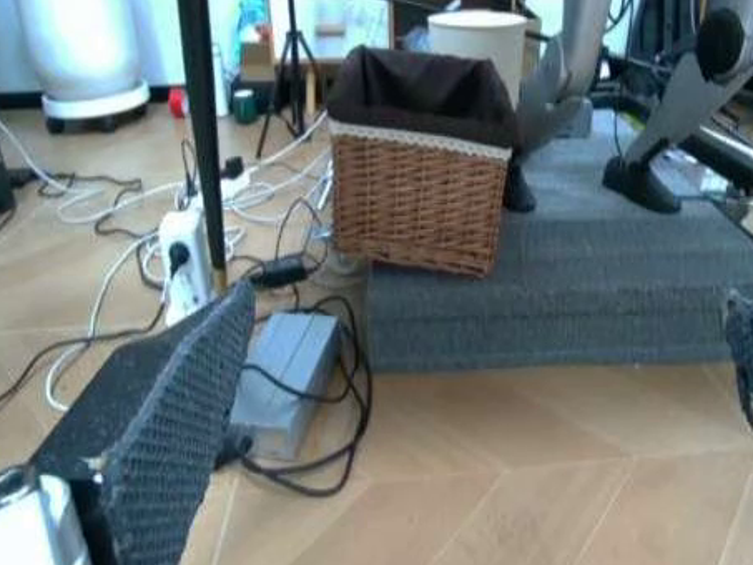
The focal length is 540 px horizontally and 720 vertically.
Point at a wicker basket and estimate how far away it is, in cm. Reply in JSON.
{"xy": [418, 196], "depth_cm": 90.4}
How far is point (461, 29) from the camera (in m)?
1.218
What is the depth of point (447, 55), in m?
1.253
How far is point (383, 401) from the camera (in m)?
0.893
